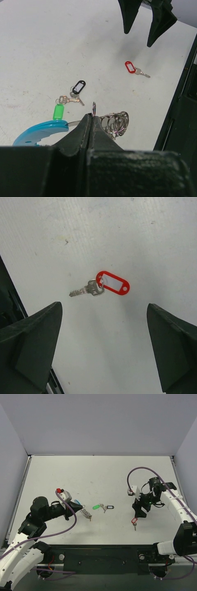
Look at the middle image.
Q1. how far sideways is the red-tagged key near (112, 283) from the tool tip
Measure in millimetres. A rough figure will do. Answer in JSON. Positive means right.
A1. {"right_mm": 10}

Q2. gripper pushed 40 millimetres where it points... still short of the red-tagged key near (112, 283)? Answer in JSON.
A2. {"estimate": true}

